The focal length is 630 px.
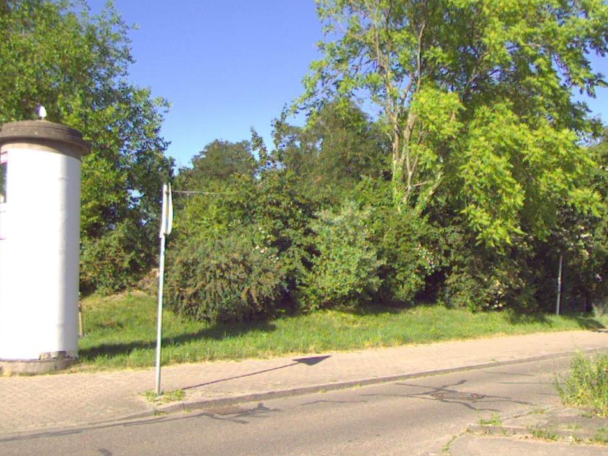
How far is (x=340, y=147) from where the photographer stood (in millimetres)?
45952

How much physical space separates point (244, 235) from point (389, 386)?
371 inches

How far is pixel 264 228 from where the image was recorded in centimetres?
1985

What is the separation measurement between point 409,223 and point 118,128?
1018 cm

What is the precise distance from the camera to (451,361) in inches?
498

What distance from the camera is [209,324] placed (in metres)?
16.5

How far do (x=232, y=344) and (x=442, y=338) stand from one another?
22.4 ft

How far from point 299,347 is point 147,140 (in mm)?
12840

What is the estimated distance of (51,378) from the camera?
9604 millimetres

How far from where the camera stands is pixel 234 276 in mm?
17163

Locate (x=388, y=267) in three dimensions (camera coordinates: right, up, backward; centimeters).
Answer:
(284, -130, -2124)

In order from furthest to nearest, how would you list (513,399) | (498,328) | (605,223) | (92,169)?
(605,223) → (498,328) → (92,169) → (513,399)

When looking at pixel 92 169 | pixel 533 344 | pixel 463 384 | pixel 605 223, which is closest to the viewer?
pixel 463 384

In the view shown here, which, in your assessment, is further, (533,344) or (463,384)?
(533,344)

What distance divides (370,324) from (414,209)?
608 centimetres

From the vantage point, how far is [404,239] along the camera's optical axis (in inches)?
840

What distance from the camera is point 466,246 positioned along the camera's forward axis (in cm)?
2318

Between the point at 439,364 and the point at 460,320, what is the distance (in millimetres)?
8711

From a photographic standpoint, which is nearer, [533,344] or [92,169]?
[533,344]

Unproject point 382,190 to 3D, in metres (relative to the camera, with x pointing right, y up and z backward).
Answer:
(2.90, 1.32, -23.76)

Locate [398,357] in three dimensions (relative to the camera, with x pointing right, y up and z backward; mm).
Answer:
(1952, -2605, -13017)

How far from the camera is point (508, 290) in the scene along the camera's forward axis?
2465 centimetres

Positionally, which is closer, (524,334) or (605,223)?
(524,334)
